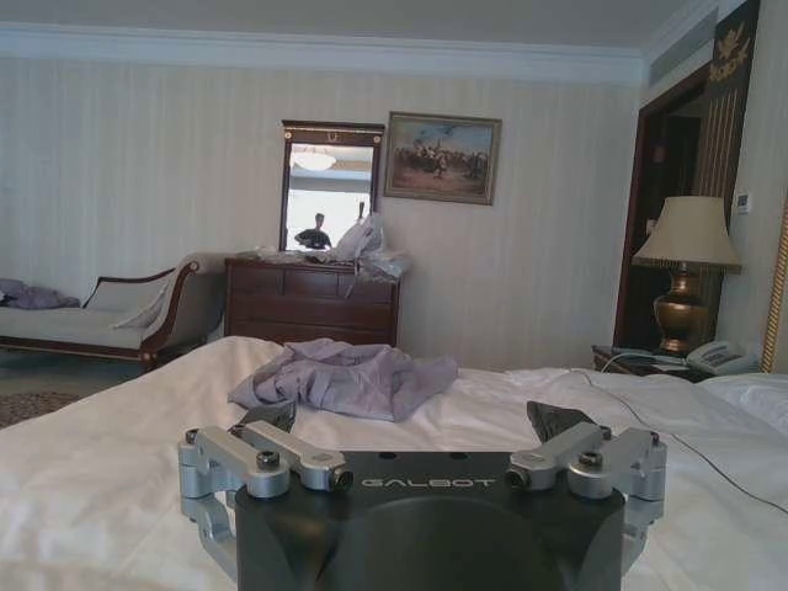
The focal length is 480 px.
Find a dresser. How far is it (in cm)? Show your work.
Position in the image: (304, 301)
Endpoints: (227, 299), (398, 308)
Span in the image = sqrt((398 - 227)^2 + (308 - 299)^2) = 171 px
Physical span: about 113.2 cm
Distance = focal length * physical span / span in the image = 480 * 113.2 / 171 = 317.8 cm
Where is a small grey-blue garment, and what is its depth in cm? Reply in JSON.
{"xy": [360, 381], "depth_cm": 114.7}
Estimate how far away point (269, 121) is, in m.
3.564
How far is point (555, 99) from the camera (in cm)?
339.9
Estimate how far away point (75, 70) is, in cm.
362.9
